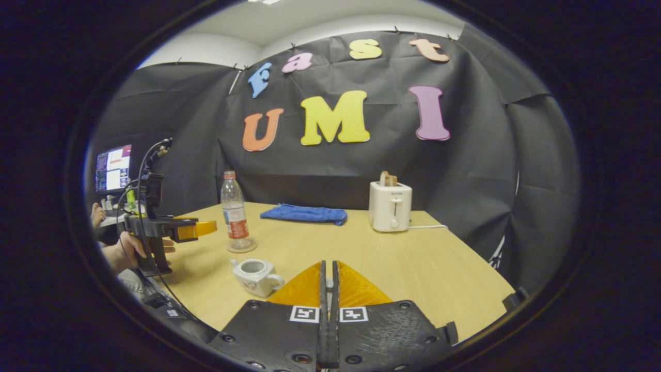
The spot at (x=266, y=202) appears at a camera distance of 920 mm.
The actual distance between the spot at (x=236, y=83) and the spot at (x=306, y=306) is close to 1605 mm.
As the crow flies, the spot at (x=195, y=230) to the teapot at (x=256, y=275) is 170 mm.
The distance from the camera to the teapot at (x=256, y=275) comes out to 197 mm.
